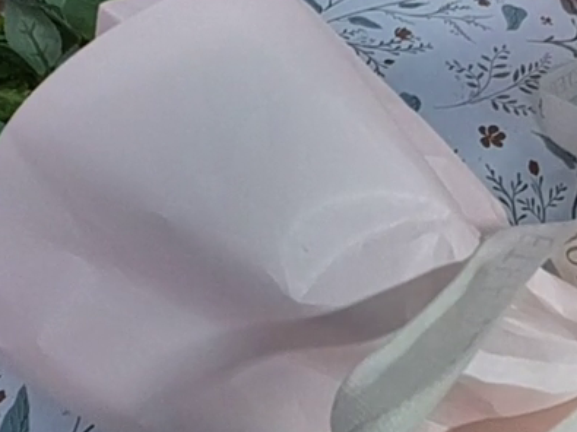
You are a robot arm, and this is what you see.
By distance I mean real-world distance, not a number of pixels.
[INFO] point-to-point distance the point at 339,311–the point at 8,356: 11.8 centimeters
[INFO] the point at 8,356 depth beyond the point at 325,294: 3.2 centimeters
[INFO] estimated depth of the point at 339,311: 11.9 centimeters
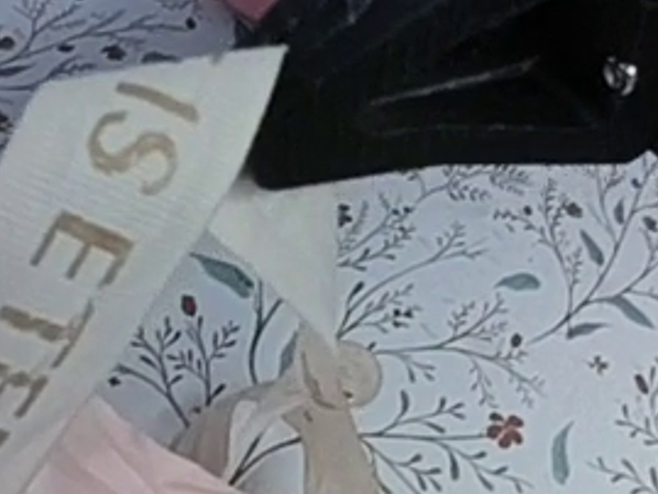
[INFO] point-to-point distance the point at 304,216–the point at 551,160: 4.3 centimeters
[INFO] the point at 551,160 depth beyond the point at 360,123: 2.1 centimeters
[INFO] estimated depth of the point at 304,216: 12.7 centimeters
